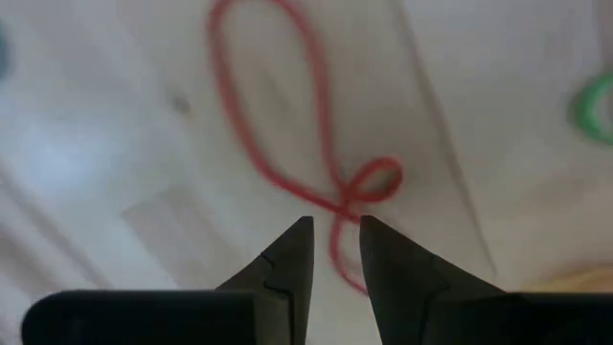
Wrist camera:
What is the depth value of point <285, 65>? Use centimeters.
About 9.9 cm
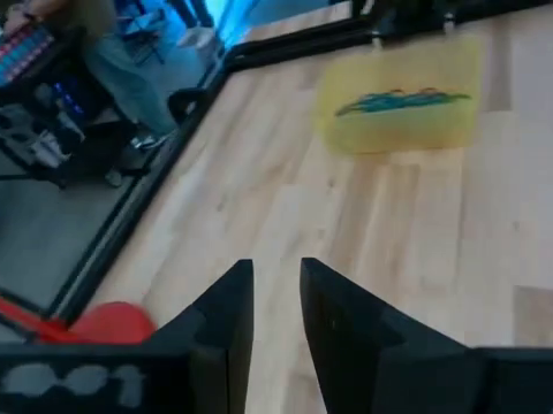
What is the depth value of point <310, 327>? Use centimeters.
About 9.4 cm
